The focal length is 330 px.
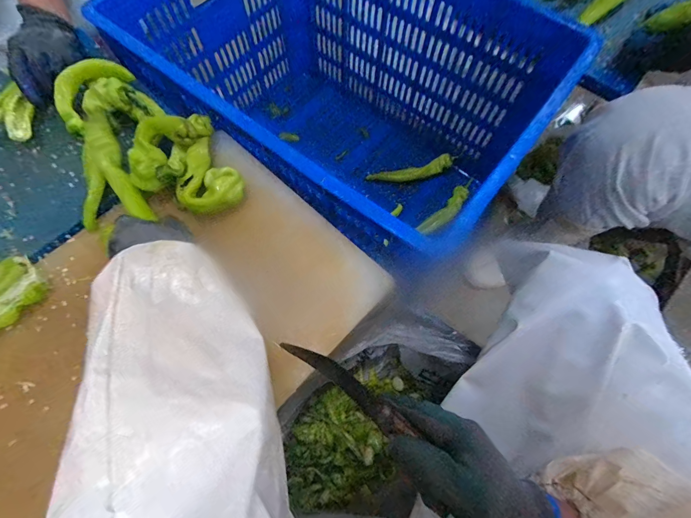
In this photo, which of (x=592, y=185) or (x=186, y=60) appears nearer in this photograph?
(x=592, y=185)

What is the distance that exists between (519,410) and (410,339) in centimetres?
20.4

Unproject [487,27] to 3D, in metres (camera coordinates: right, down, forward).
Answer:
(0.259, -0.422, 0.594)

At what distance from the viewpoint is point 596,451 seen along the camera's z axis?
0.951ft

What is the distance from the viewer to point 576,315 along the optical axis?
0.31 m

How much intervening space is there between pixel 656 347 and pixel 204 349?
1.266ft

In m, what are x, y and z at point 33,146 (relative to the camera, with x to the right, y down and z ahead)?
(-0.461, -0.167, 0.481)

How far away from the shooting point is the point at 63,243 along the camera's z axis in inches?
17.22

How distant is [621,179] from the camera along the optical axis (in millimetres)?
406

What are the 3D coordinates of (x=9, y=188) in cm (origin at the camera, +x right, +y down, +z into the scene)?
(-47.3, -9.9, 45.9)

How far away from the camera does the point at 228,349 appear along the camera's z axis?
260mm

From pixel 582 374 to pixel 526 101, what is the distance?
568mm

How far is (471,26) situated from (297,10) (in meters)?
0.43

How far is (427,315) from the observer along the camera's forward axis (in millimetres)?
518

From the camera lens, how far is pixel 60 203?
45.6 centimetres

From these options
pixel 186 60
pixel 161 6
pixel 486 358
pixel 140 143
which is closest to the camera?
pixel 486 358

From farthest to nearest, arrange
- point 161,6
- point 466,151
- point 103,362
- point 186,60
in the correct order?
point 466,151 → point 186,60 → point 161,6 → point 103,362

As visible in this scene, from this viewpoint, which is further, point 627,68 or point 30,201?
point 627,68

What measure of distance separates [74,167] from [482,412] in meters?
0.64

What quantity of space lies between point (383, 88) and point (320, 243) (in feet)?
1.90

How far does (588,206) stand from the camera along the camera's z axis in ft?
1.59

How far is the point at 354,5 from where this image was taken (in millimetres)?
717

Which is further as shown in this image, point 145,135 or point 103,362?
point 145,135
